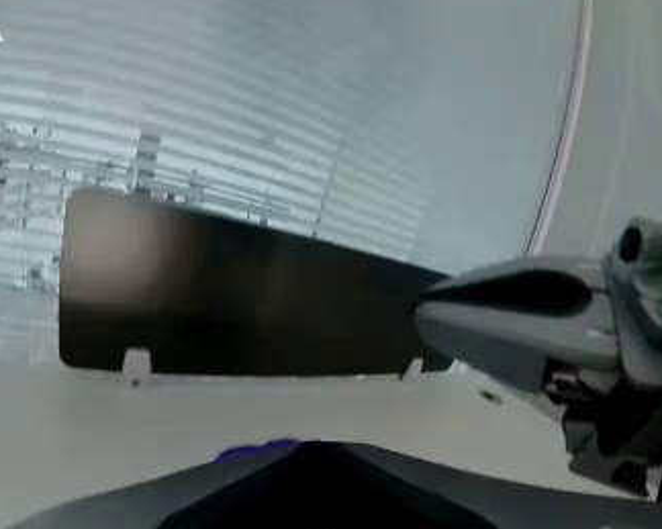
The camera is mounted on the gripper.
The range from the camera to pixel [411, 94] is 18.5 inches.
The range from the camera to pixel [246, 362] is 16.8 inches.
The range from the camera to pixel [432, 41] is 18.1 inches.
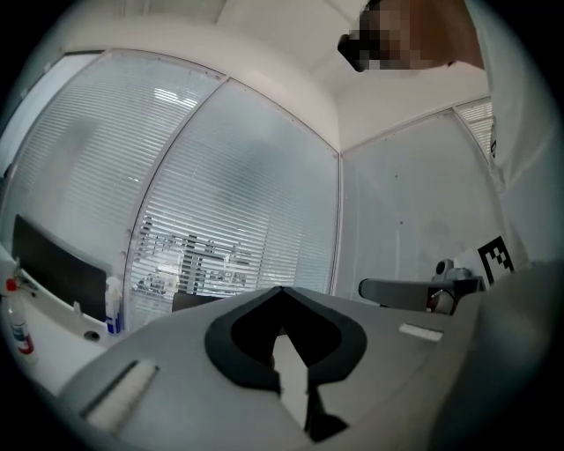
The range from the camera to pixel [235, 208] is 22.7 inches.
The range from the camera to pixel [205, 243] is 19.6 inches.
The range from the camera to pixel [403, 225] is 25.4 inches.
